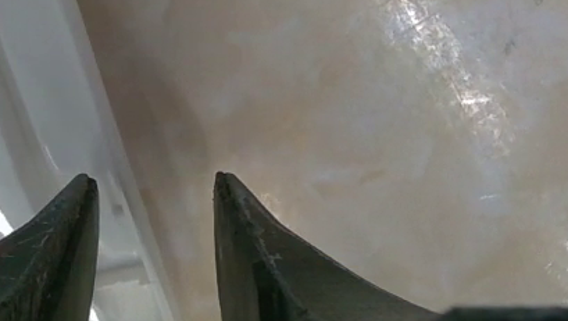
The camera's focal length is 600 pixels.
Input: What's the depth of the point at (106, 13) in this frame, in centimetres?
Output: around 14.0 cm
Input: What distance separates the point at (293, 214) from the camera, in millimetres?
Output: around 170 mm
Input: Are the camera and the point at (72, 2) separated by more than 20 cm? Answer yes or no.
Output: no
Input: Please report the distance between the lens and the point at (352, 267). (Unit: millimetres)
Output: around 180 mm
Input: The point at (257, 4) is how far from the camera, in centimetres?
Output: around 14.4 cm
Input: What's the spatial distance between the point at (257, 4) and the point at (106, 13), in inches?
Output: around 1.5 in
